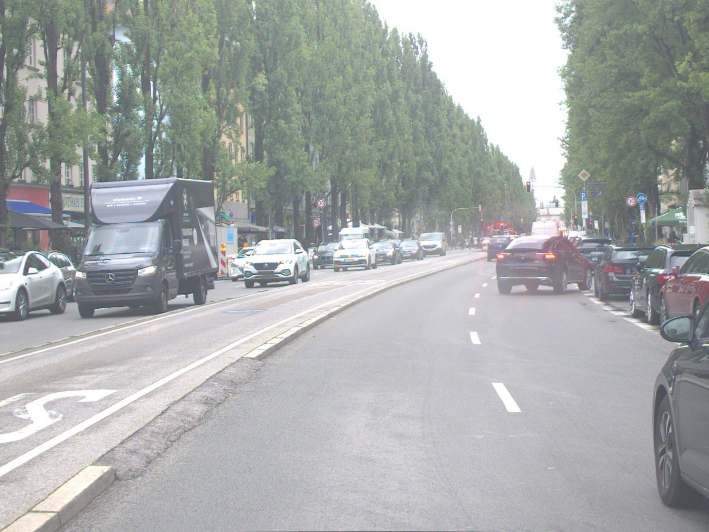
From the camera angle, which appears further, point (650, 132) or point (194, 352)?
point (650, 132)

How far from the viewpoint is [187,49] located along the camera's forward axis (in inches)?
3127

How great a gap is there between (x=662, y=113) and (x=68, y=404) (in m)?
46.7

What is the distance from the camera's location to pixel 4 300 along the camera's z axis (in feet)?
113

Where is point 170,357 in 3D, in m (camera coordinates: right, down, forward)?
(-2.39, 1.18, 19.74)

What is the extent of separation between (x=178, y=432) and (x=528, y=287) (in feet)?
103

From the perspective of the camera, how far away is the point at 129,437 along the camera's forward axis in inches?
439

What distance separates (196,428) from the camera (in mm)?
12203

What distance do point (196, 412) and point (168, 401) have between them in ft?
2.70

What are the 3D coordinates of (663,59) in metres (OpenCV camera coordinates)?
(11.14, -7.39, 54.71)

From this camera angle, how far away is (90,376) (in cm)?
1701

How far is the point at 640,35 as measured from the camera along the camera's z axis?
54133 millimetres

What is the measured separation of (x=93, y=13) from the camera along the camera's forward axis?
205ft

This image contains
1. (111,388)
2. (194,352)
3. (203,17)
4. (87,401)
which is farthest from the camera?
(203,17)

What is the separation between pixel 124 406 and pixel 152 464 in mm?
3274

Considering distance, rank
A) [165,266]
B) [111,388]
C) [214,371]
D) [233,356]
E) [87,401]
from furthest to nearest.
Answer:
[165,266], [233,356], [214,371], [111,388], [87,401]

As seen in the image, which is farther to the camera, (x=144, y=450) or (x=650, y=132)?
(x=650, y=132)

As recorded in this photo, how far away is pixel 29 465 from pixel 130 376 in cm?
702

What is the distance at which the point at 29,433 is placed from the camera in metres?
11.8

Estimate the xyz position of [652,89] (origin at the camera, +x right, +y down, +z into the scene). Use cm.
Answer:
(1129, -665, 5752)

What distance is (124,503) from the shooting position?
8.74 meters

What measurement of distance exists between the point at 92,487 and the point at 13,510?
0.76 metres

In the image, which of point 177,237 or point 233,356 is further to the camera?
point 177,237
